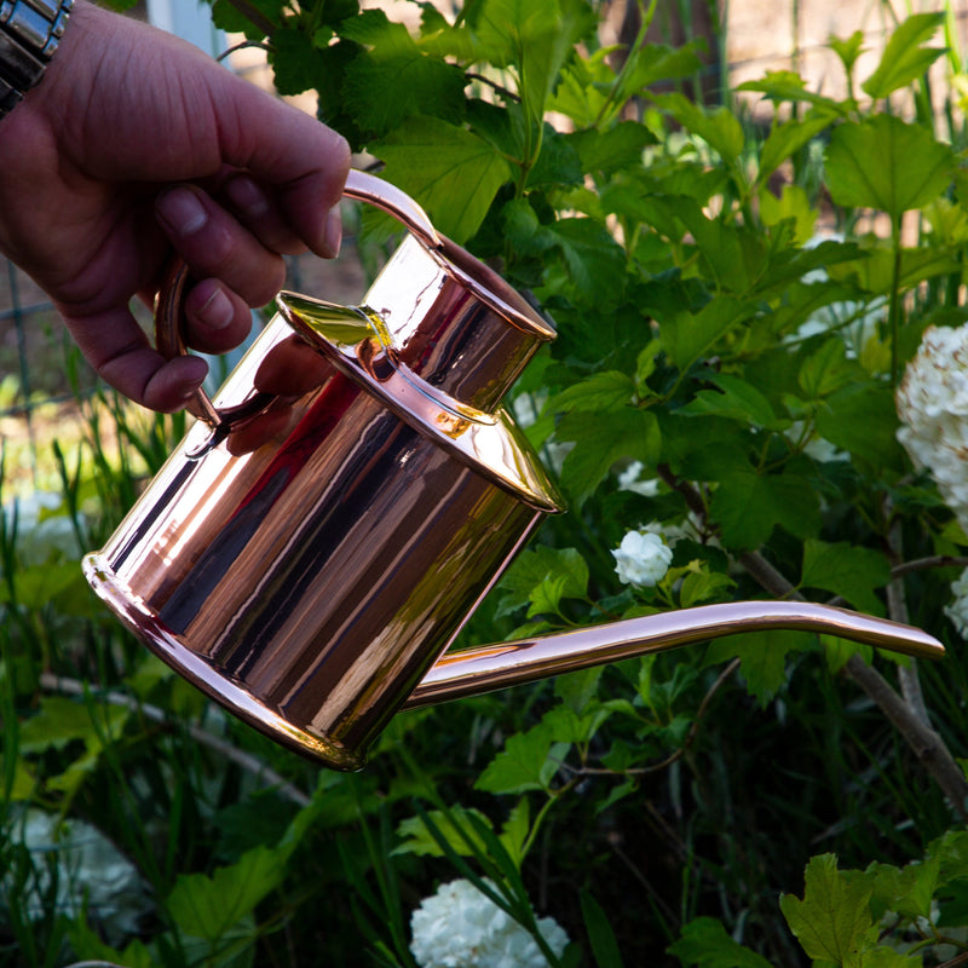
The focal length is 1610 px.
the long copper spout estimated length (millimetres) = 154
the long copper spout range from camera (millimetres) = 472
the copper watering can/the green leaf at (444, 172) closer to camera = copper watering can
